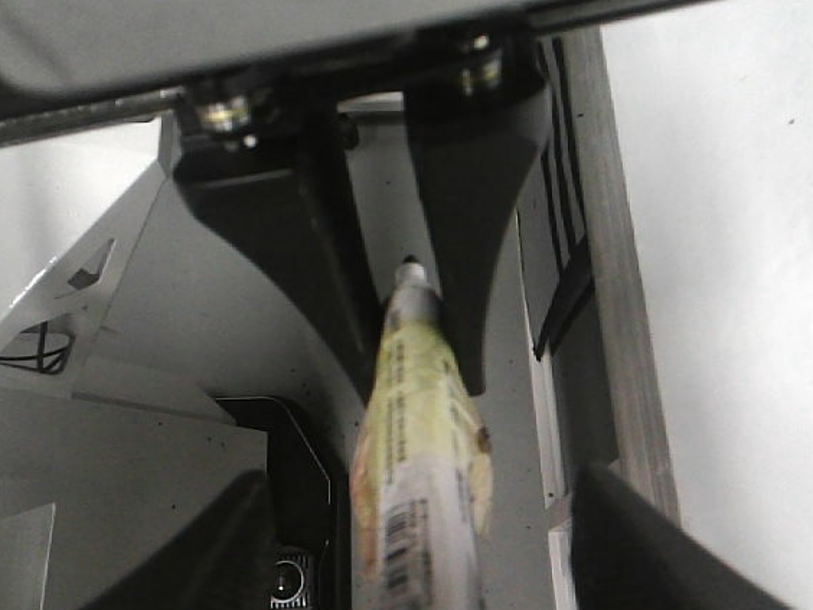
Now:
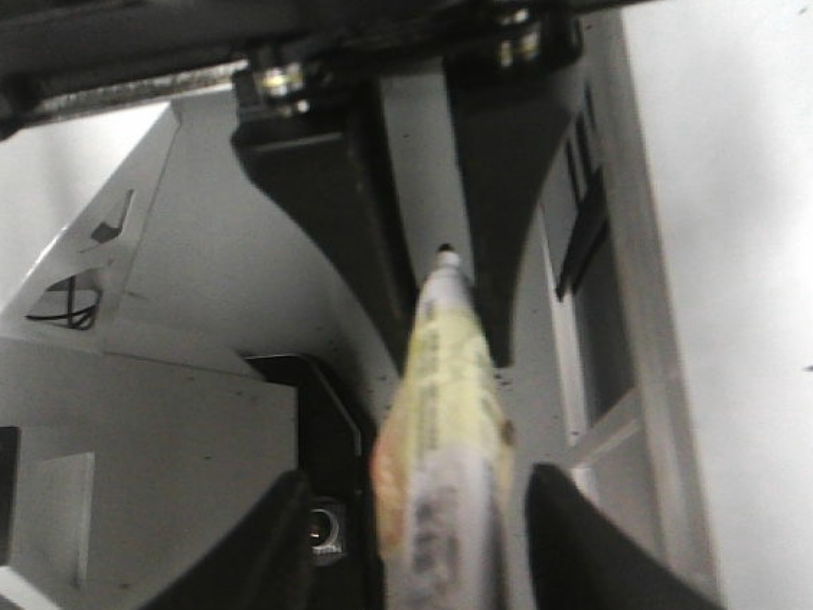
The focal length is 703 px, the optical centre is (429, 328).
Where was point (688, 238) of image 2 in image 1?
[675, 326]
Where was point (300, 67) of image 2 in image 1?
moved
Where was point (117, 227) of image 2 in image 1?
[95, 273]
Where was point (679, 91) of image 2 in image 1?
[668, 180]
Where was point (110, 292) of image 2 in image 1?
[83, 335]
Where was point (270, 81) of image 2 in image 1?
moved
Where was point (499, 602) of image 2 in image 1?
on the gripper
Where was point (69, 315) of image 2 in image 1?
[40, 356]
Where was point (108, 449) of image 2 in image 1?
[71, 499]
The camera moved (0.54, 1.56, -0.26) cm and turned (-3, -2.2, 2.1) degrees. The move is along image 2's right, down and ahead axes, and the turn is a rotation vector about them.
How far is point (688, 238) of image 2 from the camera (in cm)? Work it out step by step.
Match in image 1: (675, 326)
Lens distortion: small
Without the rotation = (675, 326) rotated by (3, 2.2, -2.1) degrees = (705, 279)
Shift in y = 279 - 238 = 41 px
Pixels from centre = 279 - 328 = -49 px
Depth = (focal length * move down - pixels from centre * move ahead) / shift = (703 * 1.56 - (-49) * (-0.26)) / 41 = (1096.68 - 12.74) / 41 = 1083.94 / 41 = 26.4 cm
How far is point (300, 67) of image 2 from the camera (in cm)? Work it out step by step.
Match in image 1: it moved, so can't triangulate
Depth by eye ~ 12.4 cm
